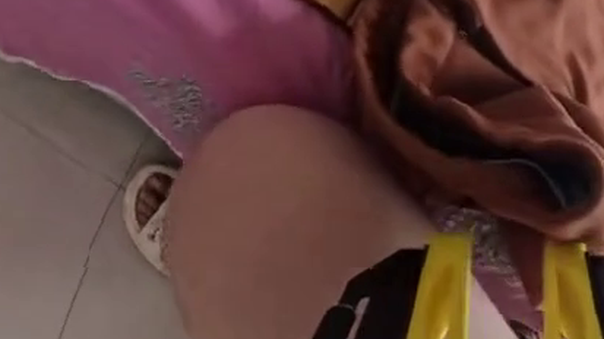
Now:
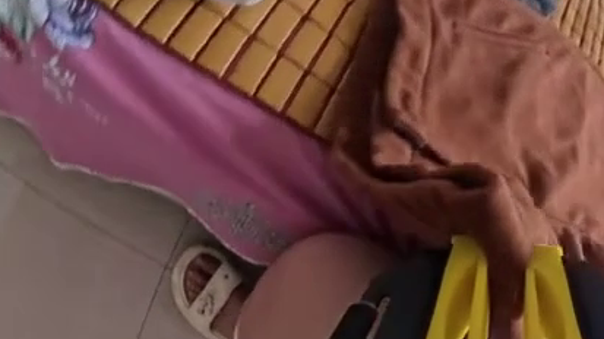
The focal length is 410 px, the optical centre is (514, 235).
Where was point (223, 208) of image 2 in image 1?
[161, 84]
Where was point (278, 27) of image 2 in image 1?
out of view
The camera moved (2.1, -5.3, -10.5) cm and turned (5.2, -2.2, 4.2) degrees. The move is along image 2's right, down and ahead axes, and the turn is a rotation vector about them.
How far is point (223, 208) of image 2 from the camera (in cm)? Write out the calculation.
In image 1: (161, 84)
Lens distortion: too large to triangulate
Depth ≈ 38.8 cm
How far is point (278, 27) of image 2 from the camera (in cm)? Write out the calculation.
In image 1: out of view, so can't triangulate
Depth ≈ 33.3 cm
